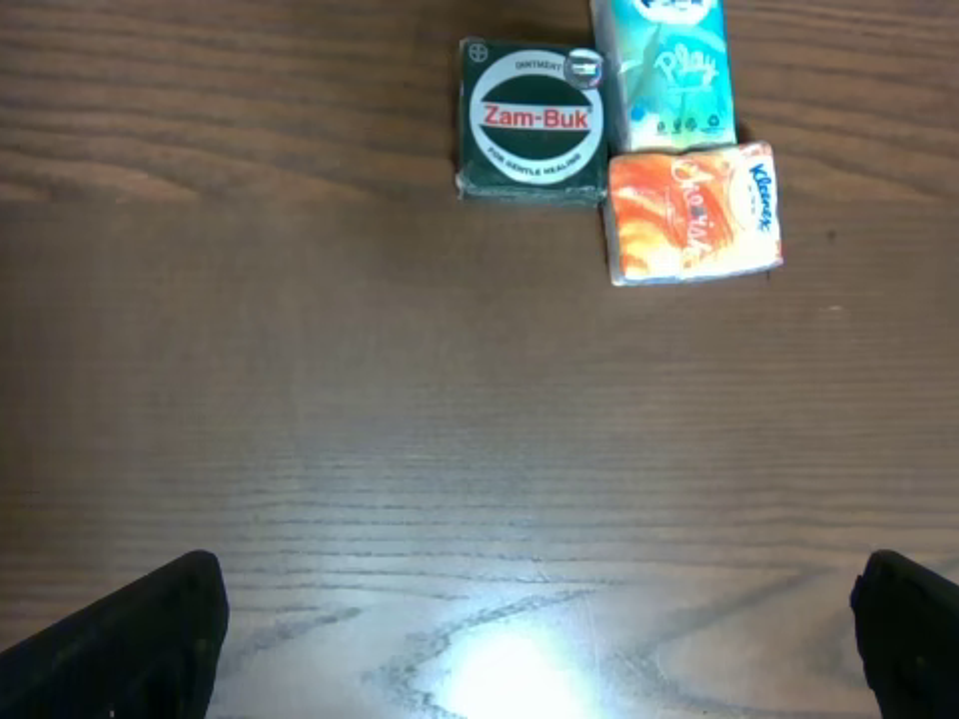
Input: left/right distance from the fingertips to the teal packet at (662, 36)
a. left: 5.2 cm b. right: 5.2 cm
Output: b. right: 5.2 cm
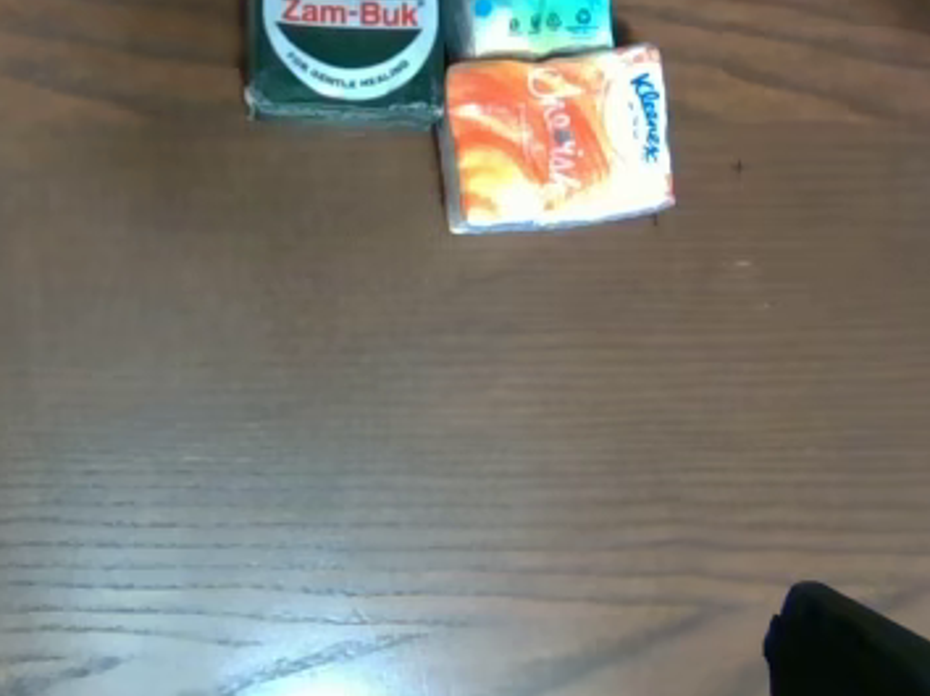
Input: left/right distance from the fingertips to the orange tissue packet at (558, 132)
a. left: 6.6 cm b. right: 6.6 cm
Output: b. right: 6.6 cm
